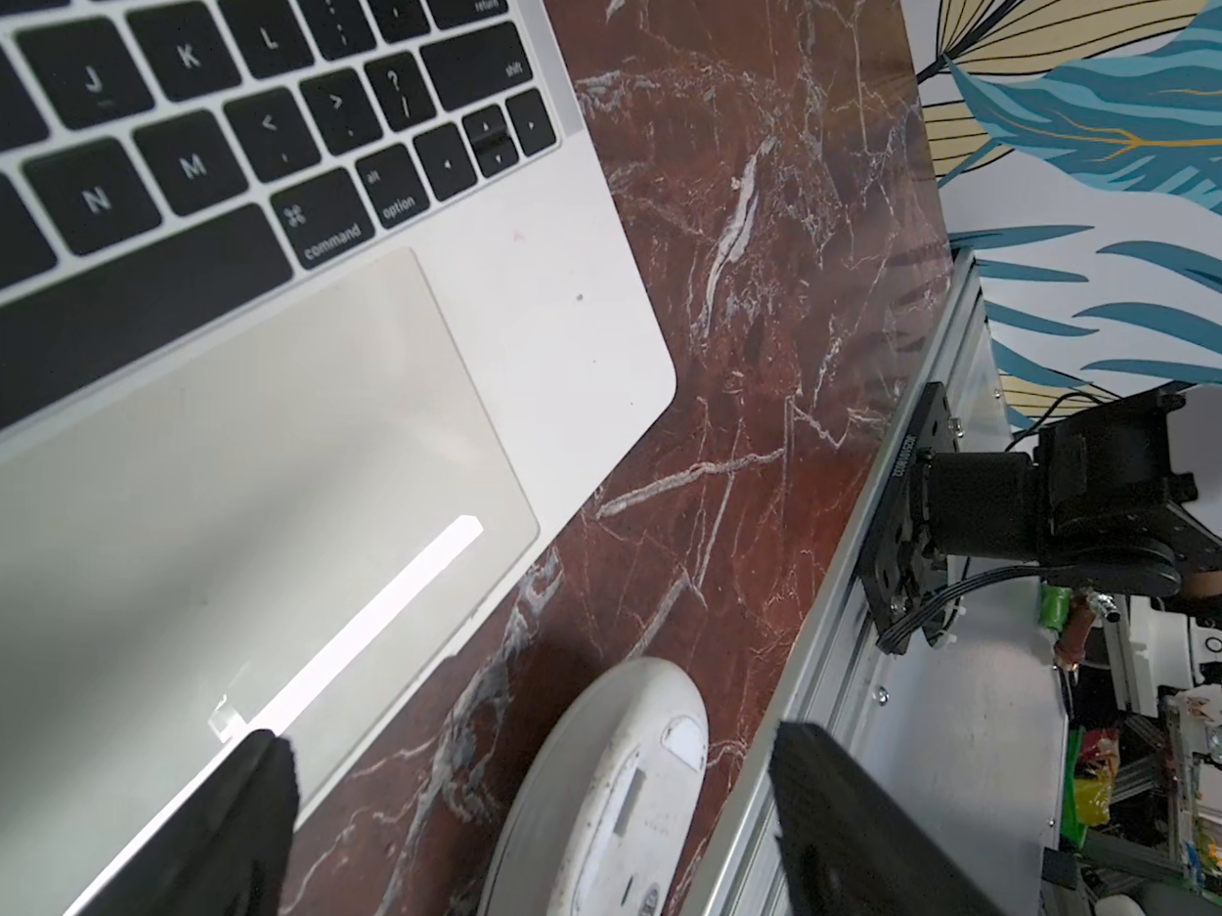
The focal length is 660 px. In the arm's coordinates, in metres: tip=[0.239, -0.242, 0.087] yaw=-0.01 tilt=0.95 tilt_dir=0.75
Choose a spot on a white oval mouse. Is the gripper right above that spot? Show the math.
White oval mouse: at (599, 809)
Where the gripper would land: (311, 659)
Gap right in the image ≈ 0.061 m
Gap up in the image ≈ -0.039 m
Image right, in the arm's axes = (cos(yaw), sin(yaw)) = (cos(-0.01), sin(-0.01)) = (1.000, -0.010)
Image up, in the arm's axes = (-sin(yaw), cos(yaw)) = (0.010, 1.000)
Move = gap right · image right + gap up · image up = 0.061 · (1.000, -0.010) + (-0.039) · (0.010, 1.000) = (0.061, -0.040) m
Target = tip + move = (0.239, -0.242) + (0.061, -0.040) = (0.300, -0.282) m
Distance to move = √(0.061² + (-0.040)²) = 0.073 m
Lined up (within 0.02 m)? 0.073 ≥ 0.02, so no
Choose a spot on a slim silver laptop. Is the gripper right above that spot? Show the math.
Slim silver laptop: at (511, 306)
Where the gripper would land: (311, 659)
Gap right in the image ≈ 0.055 m
Gap up in the image ≈ 0.082 m
Image right, in the arm's axes = (cos(yaw), sin(yaw)) = (cos(-0.01), sin(-0.01)) = (1.000, -0.010)
Image up, in the arm's axes = (-sin(yaw), cos(yaw)) = (0.010, 1.000)
Move = gap right · image right + gap up · image up = 0.055 · (1.000, -0.010) + 0.082 · (0.010, 1.000) = (0.056, 0.081) m
Target = tip + move = (0.239, -0.242) + (0.056, 0.081) = (0.295, -0.161) m
Distance to move = √(0.056² + 0.081²) = 0.098 m
Lined up (within 0.02 m)? 0.098 ≥ 0.02, so no
